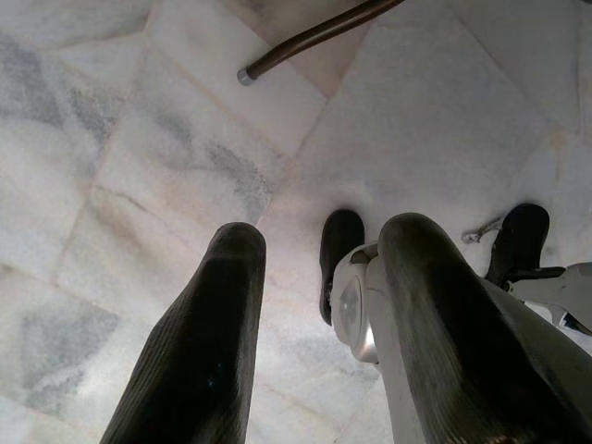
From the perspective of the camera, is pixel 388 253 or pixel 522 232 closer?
pixel 388 253

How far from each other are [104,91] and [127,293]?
345 millimetres

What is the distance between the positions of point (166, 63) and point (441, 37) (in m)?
0.441

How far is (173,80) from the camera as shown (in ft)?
1.993

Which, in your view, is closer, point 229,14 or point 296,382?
point 229,14

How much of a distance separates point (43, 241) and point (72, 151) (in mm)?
169

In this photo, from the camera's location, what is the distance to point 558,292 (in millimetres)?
441

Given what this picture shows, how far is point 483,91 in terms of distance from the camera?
602 millimetres

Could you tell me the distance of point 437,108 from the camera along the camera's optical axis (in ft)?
1.987

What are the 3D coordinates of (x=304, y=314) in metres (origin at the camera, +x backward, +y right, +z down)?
(-0.651, 0.010, 0.161)

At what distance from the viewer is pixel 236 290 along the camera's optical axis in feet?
0.235

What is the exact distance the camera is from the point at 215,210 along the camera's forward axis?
0.635 m

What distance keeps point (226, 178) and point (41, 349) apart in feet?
1.529

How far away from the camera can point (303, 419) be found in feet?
2.232

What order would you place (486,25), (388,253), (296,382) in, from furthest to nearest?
1. (296,382)
2. (486,25)
3. (388,253)

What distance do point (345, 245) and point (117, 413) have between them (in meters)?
0.528

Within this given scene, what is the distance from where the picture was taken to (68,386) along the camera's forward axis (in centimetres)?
68.9

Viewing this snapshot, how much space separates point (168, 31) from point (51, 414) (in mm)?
721

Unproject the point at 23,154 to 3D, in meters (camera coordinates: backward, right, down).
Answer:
(-0.635, -0.469, -0.114)

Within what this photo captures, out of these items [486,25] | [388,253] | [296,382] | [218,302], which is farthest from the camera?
[296,382]

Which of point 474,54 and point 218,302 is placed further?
point 474,54

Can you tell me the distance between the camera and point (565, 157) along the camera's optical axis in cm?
61.3

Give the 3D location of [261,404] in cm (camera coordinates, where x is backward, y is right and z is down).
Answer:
(-67.9, -6.9, 33.4)
